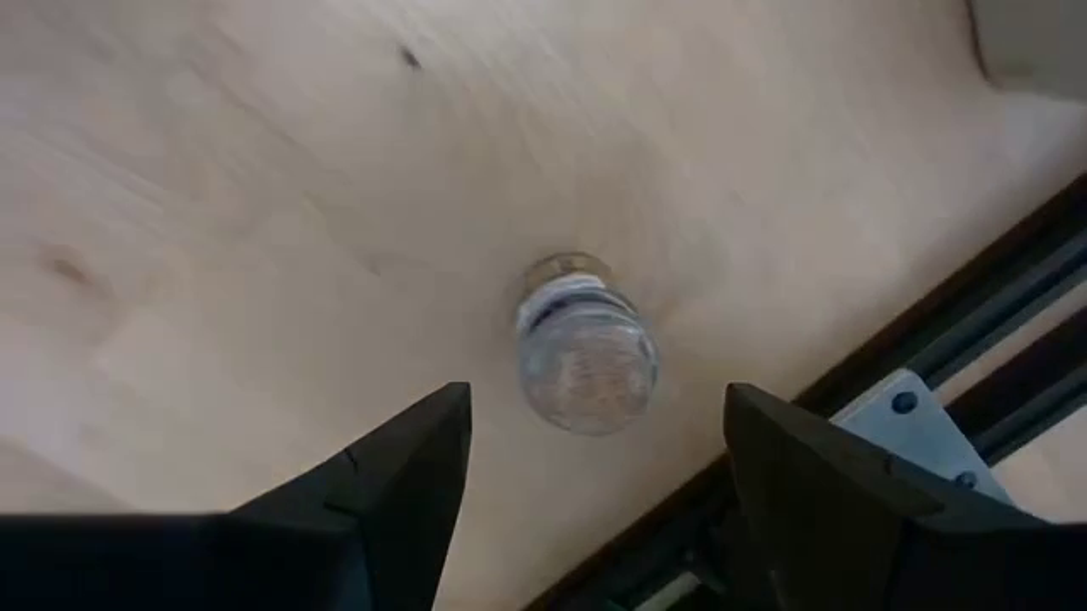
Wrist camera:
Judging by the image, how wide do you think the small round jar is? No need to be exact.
approx. 37 mm

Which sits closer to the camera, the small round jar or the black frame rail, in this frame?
the small round jar

